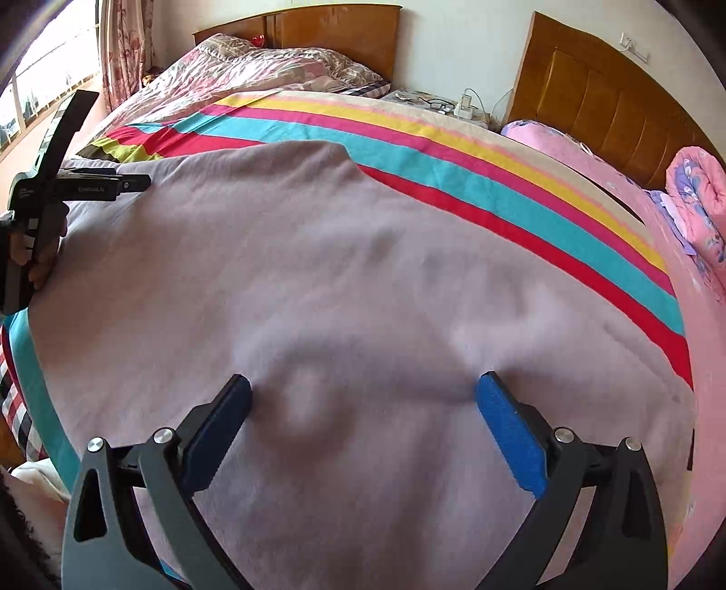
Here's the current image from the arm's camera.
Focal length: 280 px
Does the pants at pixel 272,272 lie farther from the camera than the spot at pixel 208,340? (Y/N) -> Y
